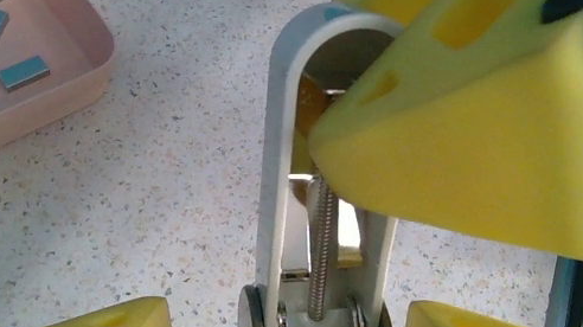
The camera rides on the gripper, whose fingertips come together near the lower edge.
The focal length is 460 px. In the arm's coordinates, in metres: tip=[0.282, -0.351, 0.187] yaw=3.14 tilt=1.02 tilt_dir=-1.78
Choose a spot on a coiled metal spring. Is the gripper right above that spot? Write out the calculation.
Coiled metal spring: pixel (319, 250)
Spot straight below the gripper: (287, 324)
Offset right in the image ≈ -0.001 m
Offset up in the image ≈ 0.009 m
Image right, in the arm's axes = (cos(yaw), sin(yaw)) = (cos(3.14), sin(3.14)) = (-1.000, 0.002)
Image up, in the arm's axes = (-sin(yaw), cos(yaw)) = (-0.002, -1.000)
Move = offset right × image right + offset up × image up = -0.001 × (-1.000, 0.002) + 0.009 × (-0.002, -1.000) = (0.001, -0.009) m
New position = tip + move = (0.282, -0.351) + (0.001, -0.009) = (0.283, -0.360) m
Length of the move = √(0.001² + (-0.009)²) = 0.009 m
Lined up (within 0.02 m)? 0.009 < 0.02, so yes
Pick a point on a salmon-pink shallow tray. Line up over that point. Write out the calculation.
Salmon-pink shallow tray: pixel (79, 96)
Spot straight below the gripper: (287, 324)
Offset right in the image ≈ -0.077 m
Offset up in the image ≈ 0.142 m
Image right, in the arm's axes = (cos(yaw), sin(yaw)) = (cos(3.14), sin(3.14)) = (-1.000, 0.002)
Image up, in the arm's axes = (-sin(yaw), cos(yaw)) = (-0.002, -1.000)
Move = offset right × image right + offset up × image up = -0.077 × (-1.000, 0.002) + 0.142 × (-0.002, -1.000) = (0.077, -0.142) m
New position = tip + move = (0.282, -0.351) + (0.077, -0.142) = (0.359, -0.493) m
Length of the move = √(0.077² + (-0.142)²) = 0.162 m
Already lined up (within 0.02 m)? 0.162 ≥ 0.02, so no
